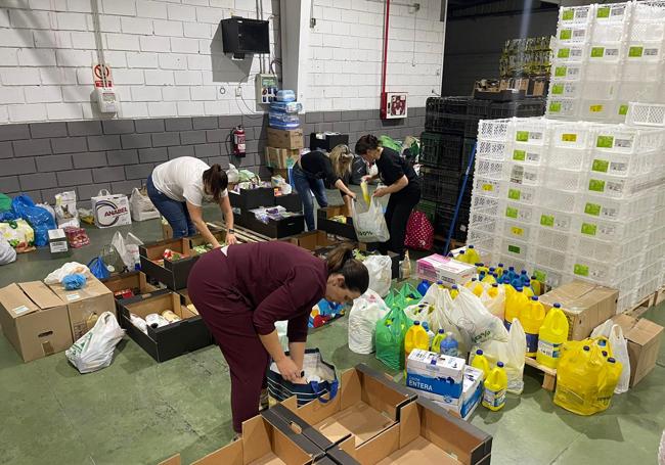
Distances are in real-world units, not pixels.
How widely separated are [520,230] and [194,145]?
4907 millimetres

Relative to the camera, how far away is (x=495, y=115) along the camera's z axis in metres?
4.57

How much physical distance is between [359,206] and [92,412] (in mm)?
2712

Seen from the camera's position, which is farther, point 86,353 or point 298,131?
point 298,131

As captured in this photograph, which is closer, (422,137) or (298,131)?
(422,137)

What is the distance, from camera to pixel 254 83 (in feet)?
24.0

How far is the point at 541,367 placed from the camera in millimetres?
2840

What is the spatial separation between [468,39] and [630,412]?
13099 millimetres

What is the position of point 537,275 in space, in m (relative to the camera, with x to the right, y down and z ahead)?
(1.56, 0.33, 3.57)

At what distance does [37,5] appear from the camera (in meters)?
5.34

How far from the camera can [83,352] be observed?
298 cm

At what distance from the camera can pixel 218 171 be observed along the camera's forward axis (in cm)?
332

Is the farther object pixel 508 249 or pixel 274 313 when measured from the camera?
pixel 508 249

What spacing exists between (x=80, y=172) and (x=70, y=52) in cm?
144

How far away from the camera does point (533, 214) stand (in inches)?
138

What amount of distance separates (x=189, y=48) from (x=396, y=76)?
4115 mm

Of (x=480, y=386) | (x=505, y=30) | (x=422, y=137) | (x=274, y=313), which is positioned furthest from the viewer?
(x=505, y=30)

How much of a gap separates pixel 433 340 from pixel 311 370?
0.93 m

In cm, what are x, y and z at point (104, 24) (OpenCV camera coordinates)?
(-280, -256, 578)

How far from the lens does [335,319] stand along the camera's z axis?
3746 mm

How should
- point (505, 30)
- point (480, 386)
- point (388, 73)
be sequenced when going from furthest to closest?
point (505, 30) → point (388, 73) → point (480, 386)

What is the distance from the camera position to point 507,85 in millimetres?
7188

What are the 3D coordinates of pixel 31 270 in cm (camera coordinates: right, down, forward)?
(-296, 37, 462)
